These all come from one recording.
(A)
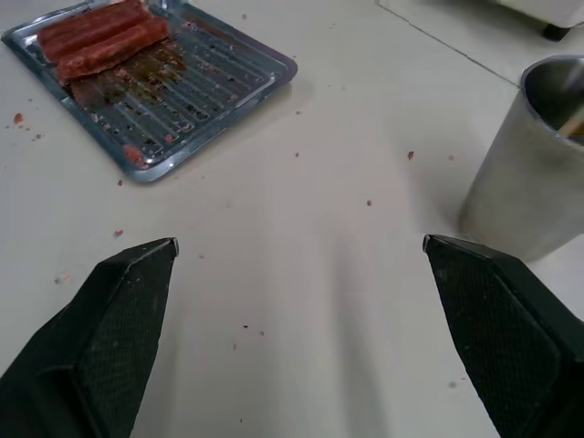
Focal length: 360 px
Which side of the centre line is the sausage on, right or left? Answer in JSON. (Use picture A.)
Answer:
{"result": "left"}
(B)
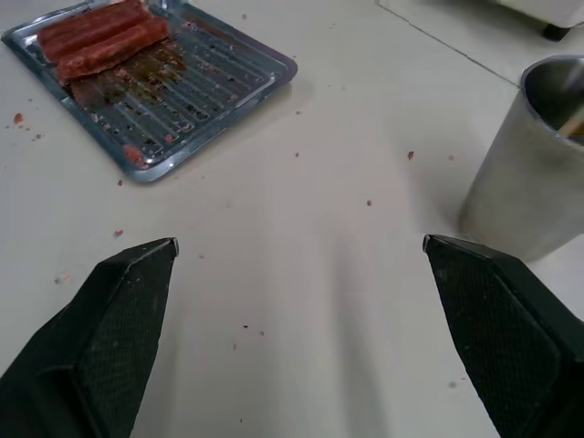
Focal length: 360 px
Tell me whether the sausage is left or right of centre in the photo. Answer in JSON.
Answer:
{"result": "left"}
